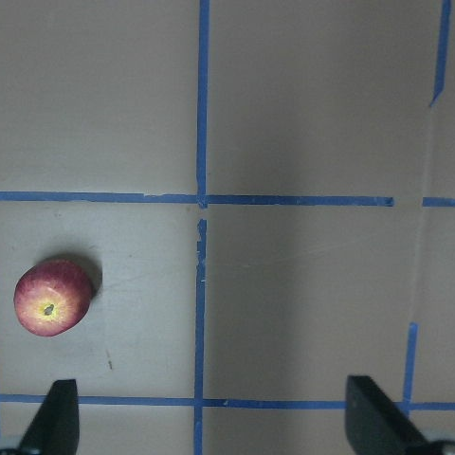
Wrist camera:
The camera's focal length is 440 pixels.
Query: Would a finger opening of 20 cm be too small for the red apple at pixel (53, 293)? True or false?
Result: False
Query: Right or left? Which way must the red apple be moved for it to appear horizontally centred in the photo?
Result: right
